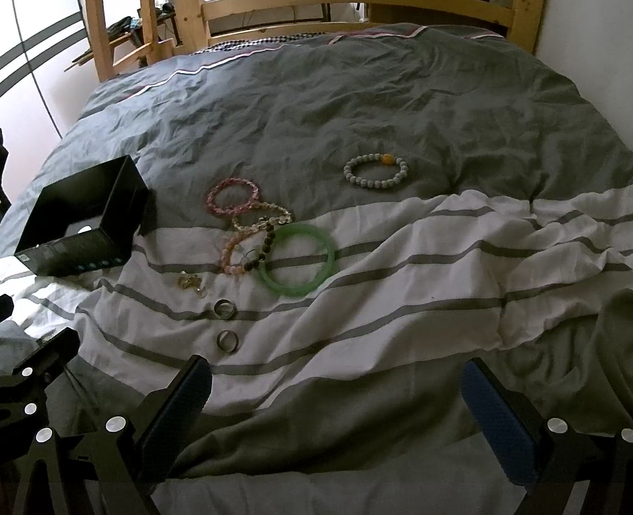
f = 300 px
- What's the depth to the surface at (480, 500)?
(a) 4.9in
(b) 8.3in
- (a) 4.9in
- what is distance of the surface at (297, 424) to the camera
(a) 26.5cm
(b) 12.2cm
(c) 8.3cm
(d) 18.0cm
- (d) 18.0cm
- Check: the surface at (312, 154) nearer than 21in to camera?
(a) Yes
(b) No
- (a) Yes
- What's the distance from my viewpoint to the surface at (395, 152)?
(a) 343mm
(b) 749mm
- (a) 343mm
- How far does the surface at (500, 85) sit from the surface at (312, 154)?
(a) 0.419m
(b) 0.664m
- (a) 0.419m
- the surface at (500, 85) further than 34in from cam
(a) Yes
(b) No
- (b) No
